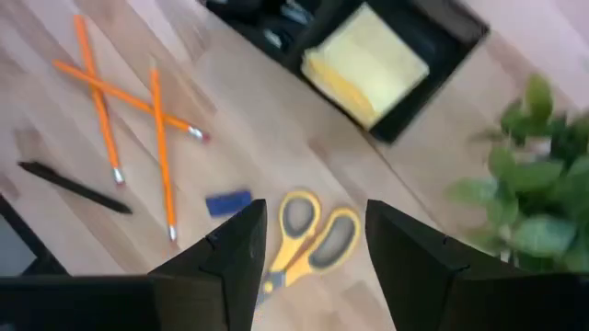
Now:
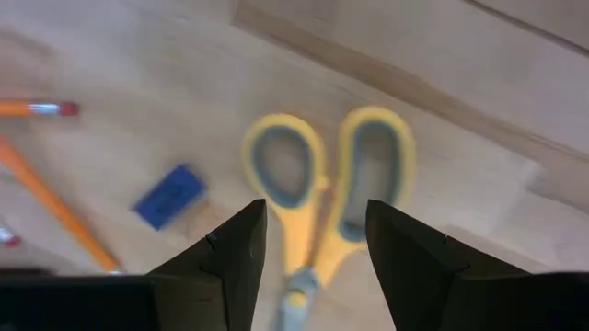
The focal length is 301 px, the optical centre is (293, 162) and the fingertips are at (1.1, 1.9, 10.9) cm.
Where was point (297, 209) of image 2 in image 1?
[293, 239]
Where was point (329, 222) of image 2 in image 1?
[304, 253]
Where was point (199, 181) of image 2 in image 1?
[250, 202]
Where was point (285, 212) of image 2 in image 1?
[287, 238]
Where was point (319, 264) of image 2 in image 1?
[290, 273]
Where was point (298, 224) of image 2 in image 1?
[290, 248]
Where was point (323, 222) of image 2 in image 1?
[302, 252]
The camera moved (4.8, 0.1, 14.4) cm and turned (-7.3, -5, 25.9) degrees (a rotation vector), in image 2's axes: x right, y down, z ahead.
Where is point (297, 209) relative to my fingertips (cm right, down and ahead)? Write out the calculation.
Match in image 1: (293, 239)
Lens distortion: small
Corrected for the turn = (293, 239) rotated by (7.3, 5, -25.9) degrees = (343, 188)
Parallax in x = 343 - 297 = 46 px
Pixels from centre = 343 - 293 = 50 px
Depth = (focal length * move right - pixels from centre * move ahead) / parallax = (301 * 4.8 - 50 * 14.4) / 46 = (1444.8 - 720) / 46 = 724.8 / 46 = 15.8 cm
Right of the camera = (x - centre x) * depth / focal length = (297 - 293) * 15.8 / 301 = 0.2 cm
Down from the camera = (y - centre y) * depth / focal length = (209 - 162) * 15.8 / 301 = 2.5 cm
Offset = (right, down, depth) - fingertips = (0.2, 2.5, 15.8) - (1.1, 1.9, 10.9) = (-0.9, 0.6, 4.9) cm
Between the fingers? no
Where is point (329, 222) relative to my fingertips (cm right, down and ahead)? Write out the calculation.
Match in image 1: (304, 253)
Lens distortion: small
Corrected for the turn = (304, 253) rotated by (7.3, 5, -25.9) degrees = (359, 195)
Parallax in x = 359 - 329 = 30 px
Pixels from centre = 359 - 293 = 66 px
Depth = (focal length * move right - pixels from centre * move ahead) / parallax = (301 * 4.8 - 66 * 14.4) / 30 = (1444.8 - 950.4) / 30 = 494.4 / 30 = 16.5 cm
Right of the camera = (x - centre x) * depth / focal length = (329 - 293) * 16.5 / 301 = 2.0 cm
Down from the camera = (y - centre y) * depth / focal length = (222 - 162) * 16.5 / 301 = 3.3 cm
Offset = (right, down, depth) - fingertips = (2.0, 3.3, 16.5) - (1.1, 1.9, 10.9) = (0.9, 1.4, 5.6) cm
Between the fingers? no
